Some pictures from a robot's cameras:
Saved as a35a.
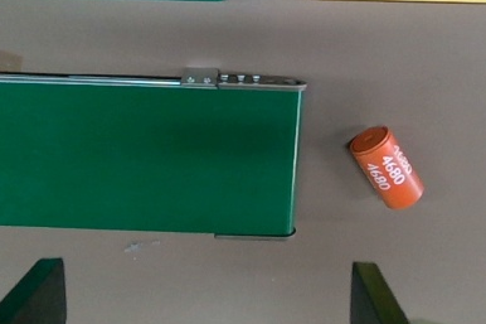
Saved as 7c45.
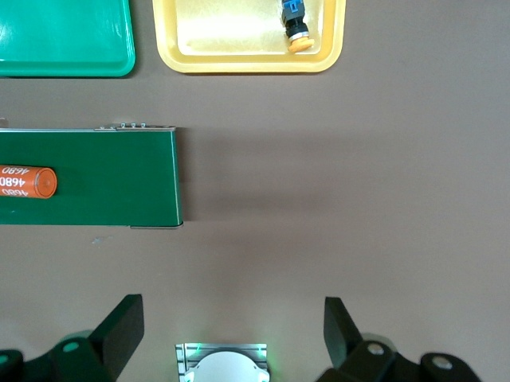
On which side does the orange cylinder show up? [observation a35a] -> right
